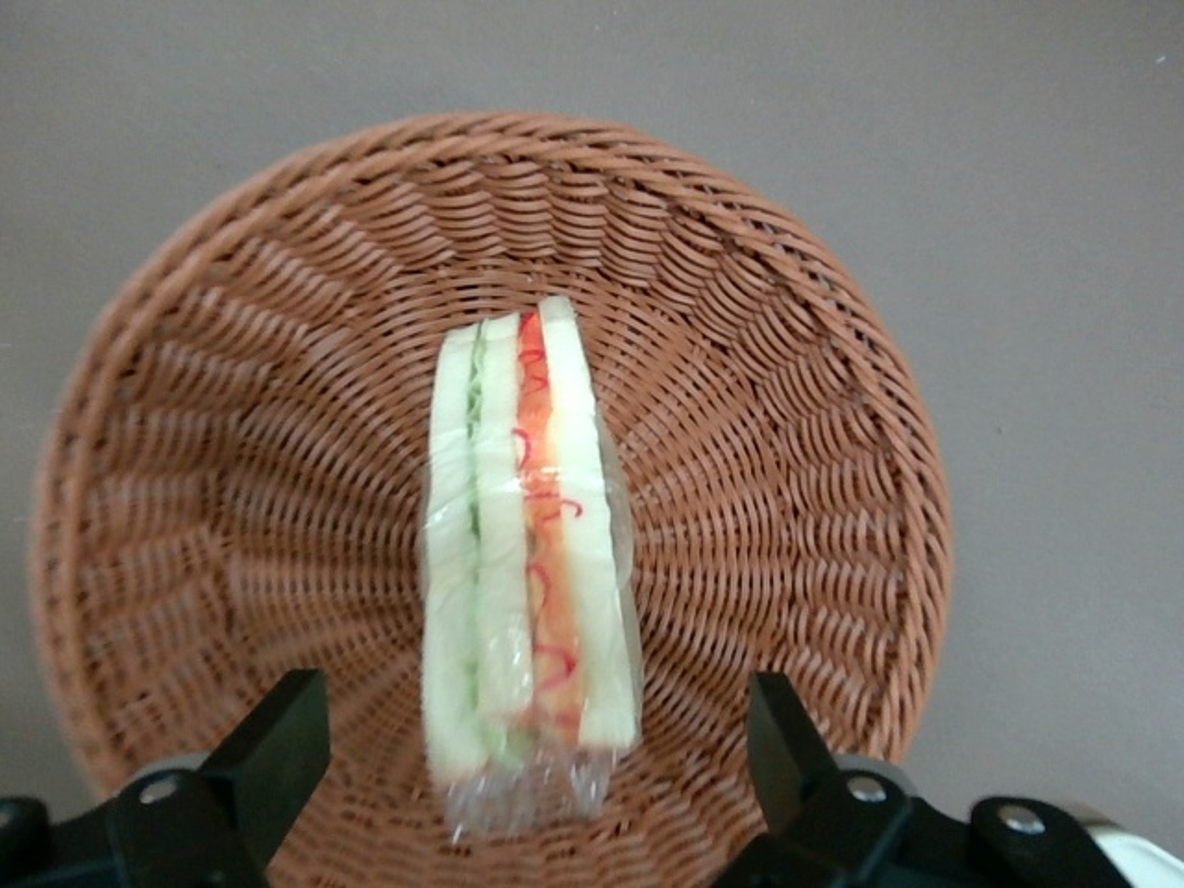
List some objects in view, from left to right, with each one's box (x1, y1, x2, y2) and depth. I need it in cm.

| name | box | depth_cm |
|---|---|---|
| brown wicker basket | [31, 115, 951, 888] | 26.3 |
| wrapped sandwich | [422, 296, 642, 834] | 16.3 |

